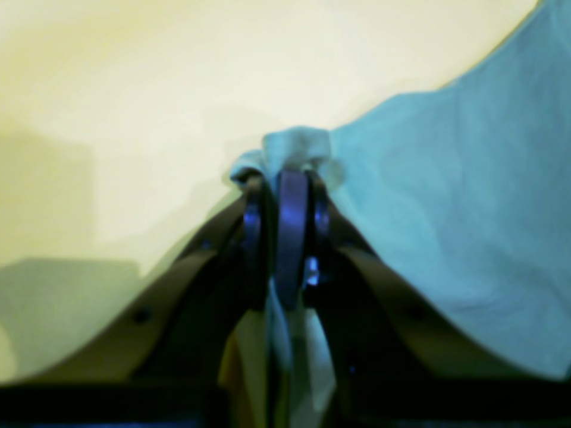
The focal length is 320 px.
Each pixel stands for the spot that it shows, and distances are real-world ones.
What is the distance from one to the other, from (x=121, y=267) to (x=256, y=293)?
5.2cm

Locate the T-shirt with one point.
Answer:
[486,208]

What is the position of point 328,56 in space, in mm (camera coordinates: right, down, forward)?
(21, -78, 161)

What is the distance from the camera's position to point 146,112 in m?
0.122

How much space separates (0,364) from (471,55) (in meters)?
0.279

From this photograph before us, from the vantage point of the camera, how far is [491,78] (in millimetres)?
210

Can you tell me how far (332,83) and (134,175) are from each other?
10.2 cm

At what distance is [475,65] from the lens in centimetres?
20.9

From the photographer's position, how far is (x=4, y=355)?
98 millimetres

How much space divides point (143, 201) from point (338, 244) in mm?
75

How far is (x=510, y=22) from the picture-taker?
0.229 metres

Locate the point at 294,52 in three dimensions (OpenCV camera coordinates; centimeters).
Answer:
(0.4, -7.6, 15.3)

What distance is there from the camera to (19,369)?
99 millimetres

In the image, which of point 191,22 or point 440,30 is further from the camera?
point 440,30

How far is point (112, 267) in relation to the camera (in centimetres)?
11.3

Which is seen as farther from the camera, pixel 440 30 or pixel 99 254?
pixel 440 30

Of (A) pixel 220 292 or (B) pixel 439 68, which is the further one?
(B) pixel 439 68

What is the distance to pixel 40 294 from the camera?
104 millimetres
